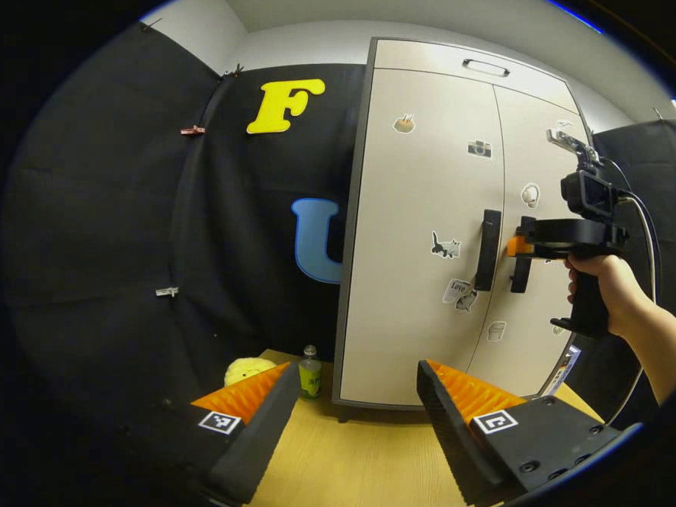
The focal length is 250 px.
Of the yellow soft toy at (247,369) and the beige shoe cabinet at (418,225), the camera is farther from the yellow soft toy.
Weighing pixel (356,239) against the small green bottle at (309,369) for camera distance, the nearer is pixel (356,239).
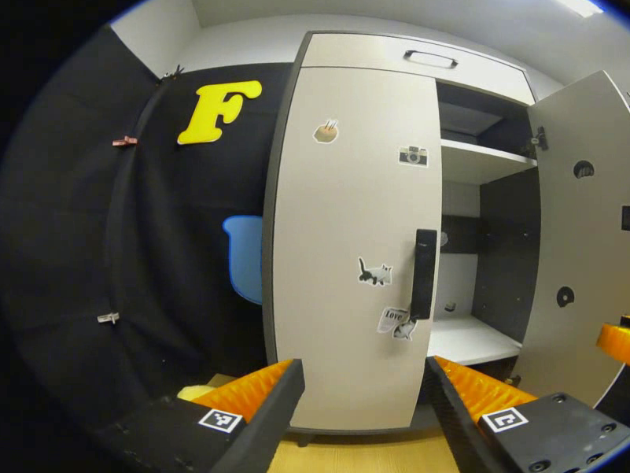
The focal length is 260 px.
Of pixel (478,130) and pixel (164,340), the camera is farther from pixel (164,340).
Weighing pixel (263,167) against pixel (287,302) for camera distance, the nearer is pixel (287,302).
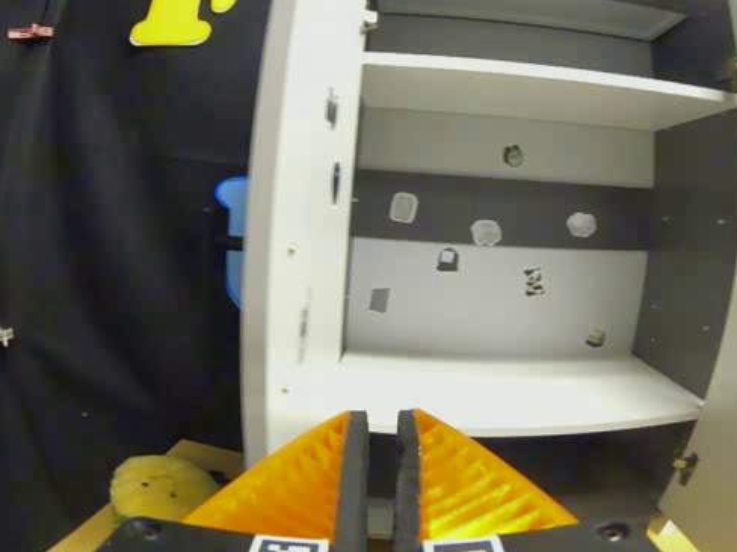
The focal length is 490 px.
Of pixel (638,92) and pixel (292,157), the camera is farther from pixel (638,92).
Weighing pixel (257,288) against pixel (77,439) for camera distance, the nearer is pixel (257,288).
